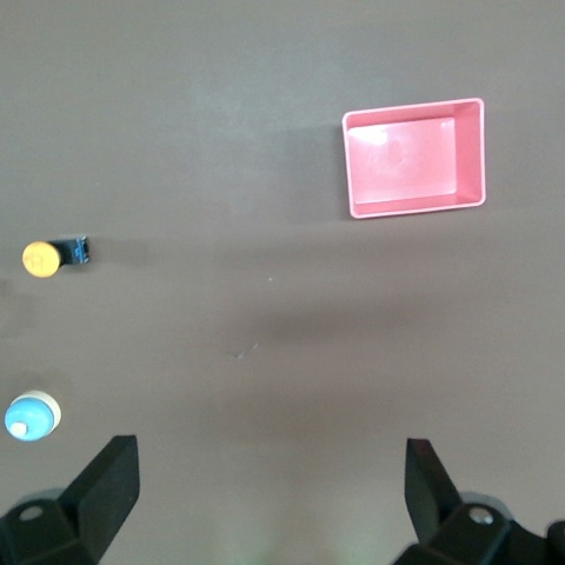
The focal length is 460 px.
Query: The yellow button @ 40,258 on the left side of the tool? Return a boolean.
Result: true
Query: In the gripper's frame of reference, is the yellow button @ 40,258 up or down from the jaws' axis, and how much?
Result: up by 1.9 in
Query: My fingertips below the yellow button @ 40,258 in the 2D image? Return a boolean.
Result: true
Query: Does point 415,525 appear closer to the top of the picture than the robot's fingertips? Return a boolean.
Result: false
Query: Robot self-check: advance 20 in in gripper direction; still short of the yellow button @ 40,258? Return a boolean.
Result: false
